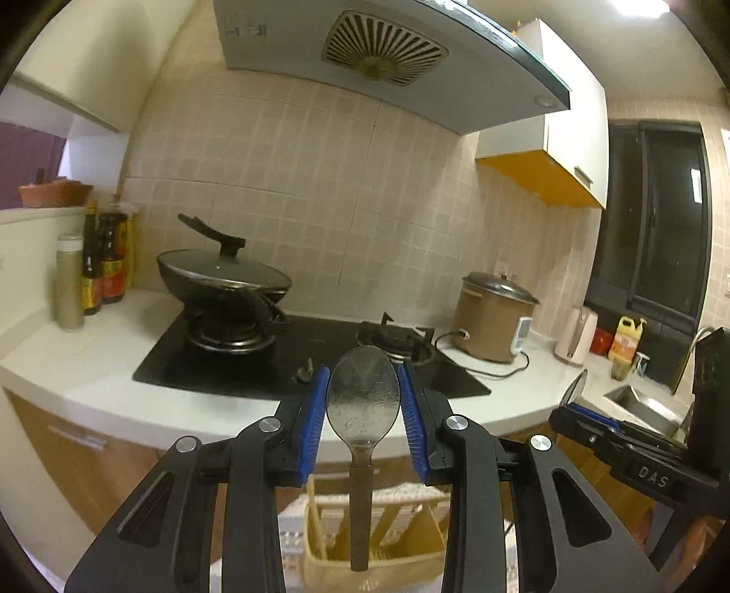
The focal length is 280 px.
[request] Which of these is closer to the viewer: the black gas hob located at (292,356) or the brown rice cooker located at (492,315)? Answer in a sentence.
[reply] It's the black gas hob.
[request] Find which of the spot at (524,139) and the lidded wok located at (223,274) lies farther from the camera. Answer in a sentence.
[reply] The more distant is the spot at (524,139).
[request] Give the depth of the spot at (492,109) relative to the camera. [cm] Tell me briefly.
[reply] Around 65.2 cm.
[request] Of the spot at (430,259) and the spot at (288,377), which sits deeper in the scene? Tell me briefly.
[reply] Probably the spot at (430,259).
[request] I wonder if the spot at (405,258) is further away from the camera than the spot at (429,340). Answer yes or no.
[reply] yes
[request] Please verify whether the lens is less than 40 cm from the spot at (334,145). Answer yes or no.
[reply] no
